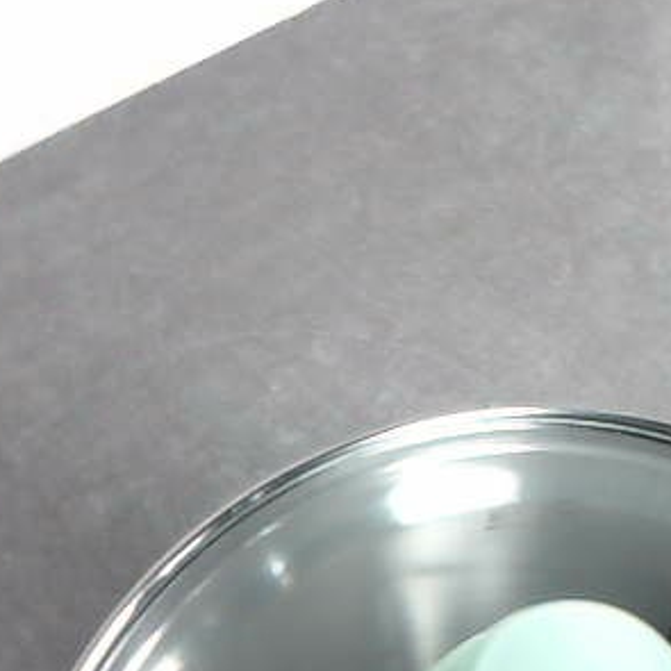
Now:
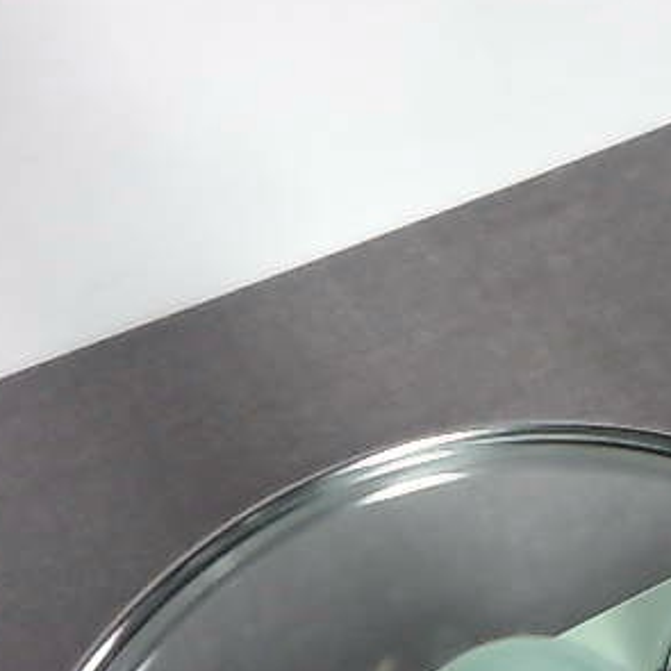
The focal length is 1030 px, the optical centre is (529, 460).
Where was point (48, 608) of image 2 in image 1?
out of view
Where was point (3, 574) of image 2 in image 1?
out of view
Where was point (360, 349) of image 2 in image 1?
out of view
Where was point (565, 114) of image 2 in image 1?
[50, 47]
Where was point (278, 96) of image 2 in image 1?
out of view
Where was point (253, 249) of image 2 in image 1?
out of view
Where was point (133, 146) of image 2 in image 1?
out of view
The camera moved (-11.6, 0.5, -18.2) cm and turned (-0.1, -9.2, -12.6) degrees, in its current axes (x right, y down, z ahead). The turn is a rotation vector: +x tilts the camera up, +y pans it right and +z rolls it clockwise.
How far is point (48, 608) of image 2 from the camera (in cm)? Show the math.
Same point in image 1: out of view, so can't triangulate
Depth ≈ 48.9 cm
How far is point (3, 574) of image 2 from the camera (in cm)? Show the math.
Same point in image 1: out of view, so can't triangulate
Depth ≈ 49.9 cm
